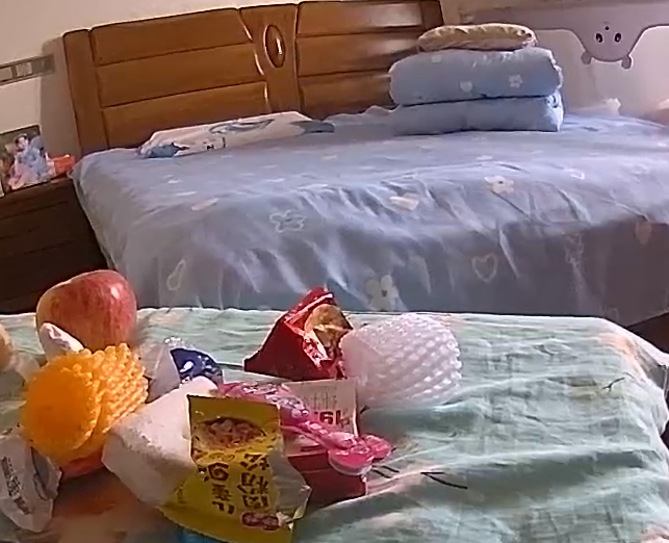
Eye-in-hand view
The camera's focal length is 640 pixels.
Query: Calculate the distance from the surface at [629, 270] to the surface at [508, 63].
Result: roughly 1.10 m
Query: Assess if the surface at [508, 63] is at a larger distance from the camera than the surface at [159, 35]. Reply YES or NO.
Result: NO
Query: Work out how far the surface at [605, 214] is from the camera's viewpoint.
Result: roughly 0.86 m
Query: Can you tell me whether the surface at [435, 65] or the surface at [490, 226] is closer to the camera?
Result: the surface at [490, 226]
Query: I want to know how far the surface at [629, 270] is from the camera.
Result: roughly 0.88 m
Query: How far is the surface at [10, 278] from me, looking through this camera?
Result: roughly 2.12 m
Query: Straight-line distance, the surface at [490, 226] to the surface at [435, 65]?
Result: roughly 1.22 m
